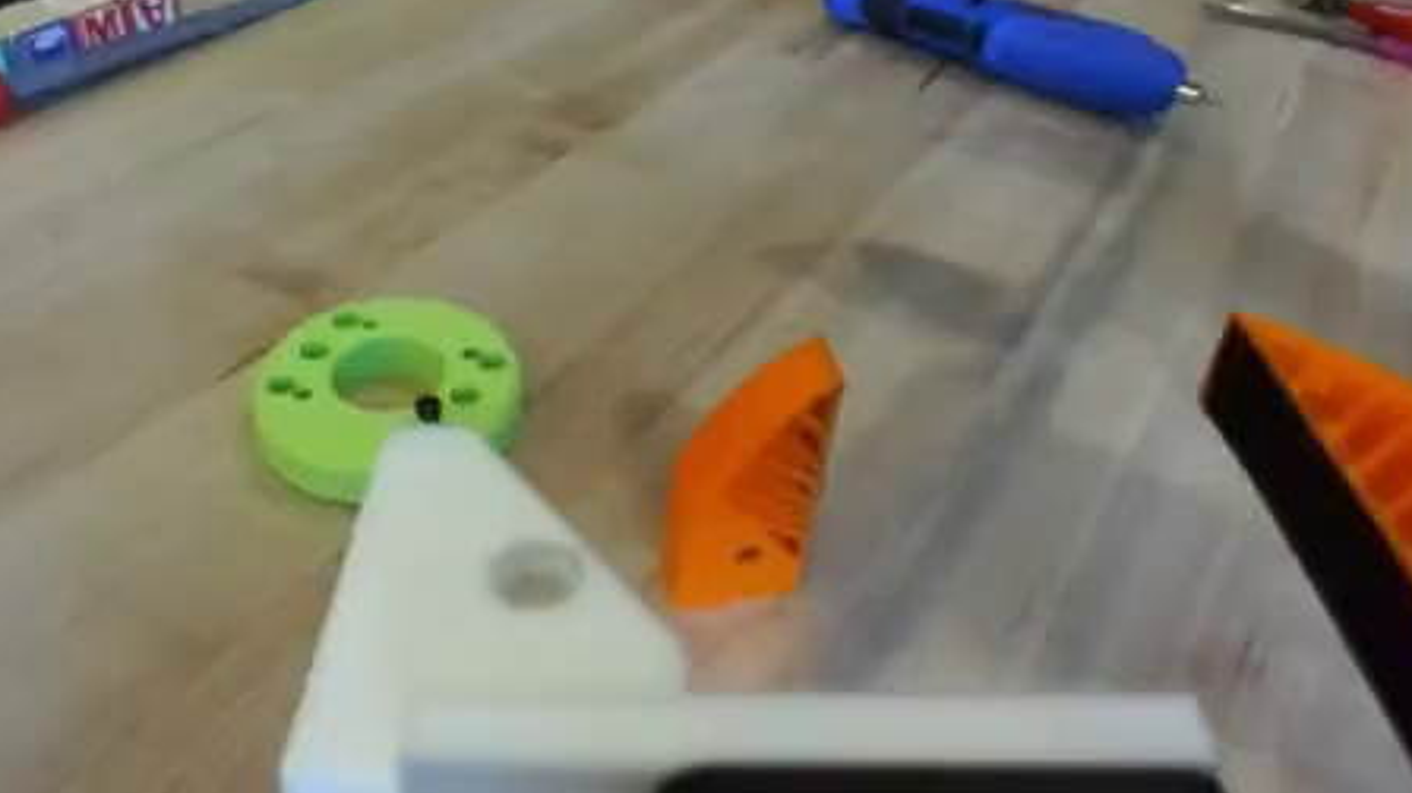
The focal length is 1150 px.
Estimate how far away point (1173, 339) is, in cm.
46.9
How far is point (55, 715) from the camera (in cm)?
30.3
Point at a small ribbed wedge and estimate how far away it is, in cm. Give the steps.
Location: (747, 475)
Opposite edges: (672, 458), (821, 490)
Size in the image = √((821 − 672)² + (490 − 458)²) = 152 px
Physical size ≈ 4.3 cm
Depth = focal length × physical size ÷ size in the image = 1150 × 4.3 ÷ 152 = 32.5 cm
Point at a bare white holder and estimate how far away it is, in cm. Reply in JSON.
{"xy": [497, 623], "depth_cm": 10.3}
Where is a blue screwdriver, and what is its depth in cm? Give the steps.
Location: (1009, 36)
Opposite edges: (1002, 82), (1021, 2)
Size in the image = √((1021 − 1002)² + (82 − 2)²) = 82 px
Physical size ≈ 4.4 cm
Depth = focal length × physical size ÷ size in the image = 1150 × 4.4 ÷ 82 = 61.7 cm
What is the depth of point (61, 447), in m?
0.378
